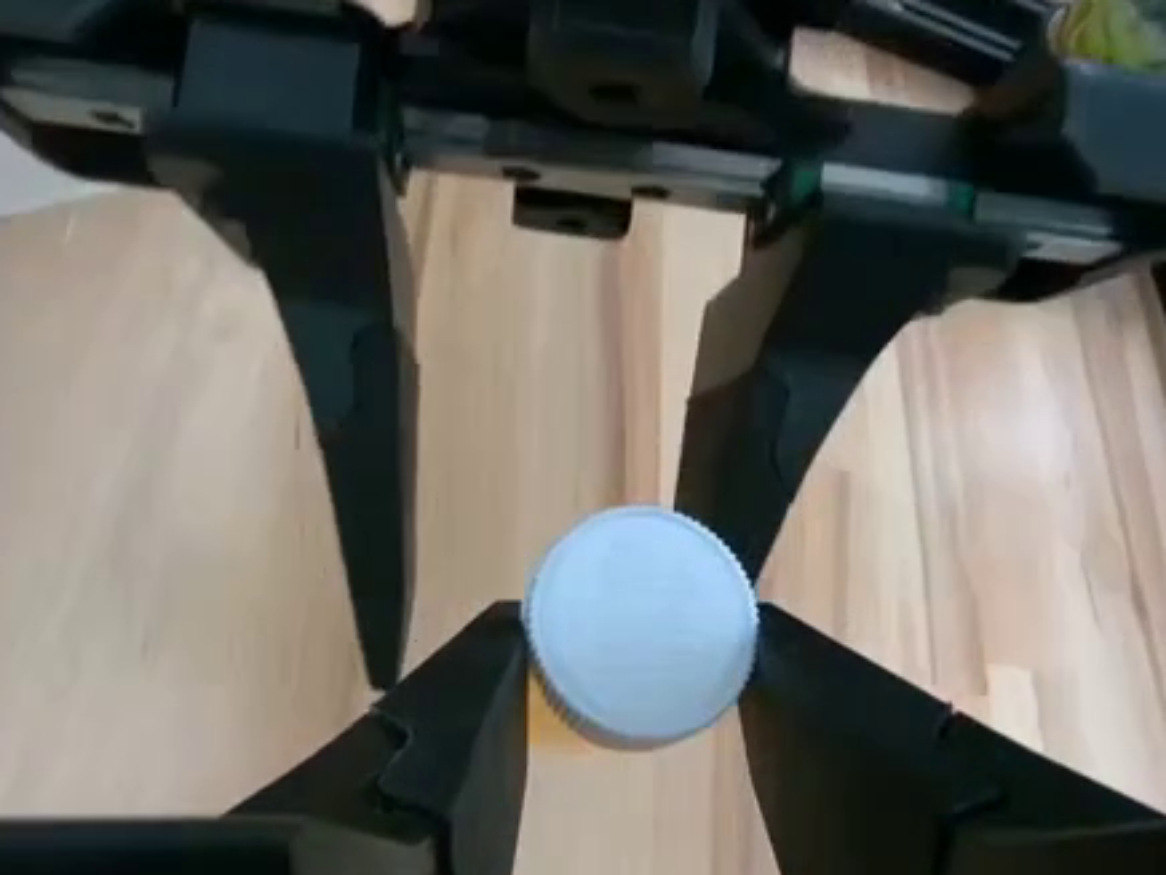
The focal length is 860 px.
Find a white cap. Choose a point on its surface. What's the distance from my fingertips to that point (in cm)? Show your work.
Where the fingertips would meet: pixel (643, 635), depth ~ 10.9 cm
White cap: pixel (640, 600), depth ~ 9.2 cm
Forward = object depth - fingertip depth = 9.2 - 10.9 = -1.7 cm
Right of the fingertips ~ -0.2 cm
Down from the fingertips ~ -0.7 cm
Total distance = sqrt(forward**2 + right**2 + down**2) = sqrt((-1.7)**2 + (-0.2)**2 + (-0.7)**2) = 1.8 cm
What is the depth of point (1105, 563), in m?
0.371
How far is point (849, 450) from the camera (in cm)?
34.5
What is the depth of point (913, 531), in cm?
34.0
